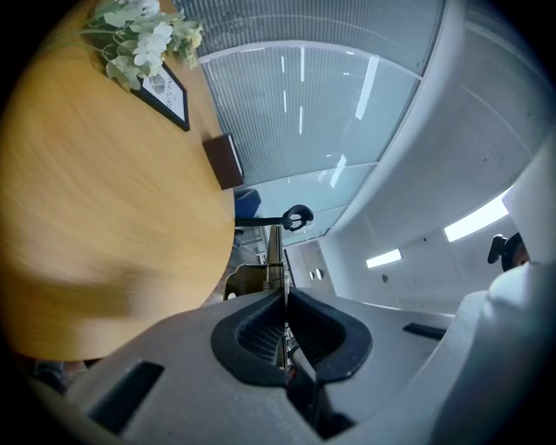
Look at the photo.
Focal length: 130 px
Please estimate how far the spot at (177, 147) lies from the spot at (352, 243). Report lengths in centimetres. Use a full sentence.

Measured in 3D, the distance from the spot at (177, 147) to the spot at (352, 243) is 394.0 cm.

Judge whether the spot at (352, 243) lies more than 200 cm away from the camera.

Yep

Judging by depth only, is the spot at (324, 303) nearer to the viewer than the spot at (183, 193)?

Yep

farther from camera: the spot at (177, 147) or the spot at (226, 182)? Use a full sentence.

Comparing the spot at (177, 147) with the spot at (226, 182), the object at greater depth is the spot at (226, 182).

Compute the depth of the spot at (334, 263) in camera coordinates. Report lengths in centimetres. Use a full sentence.

The distance between the lens and the spot at (334, 263) is 399.8 cm.

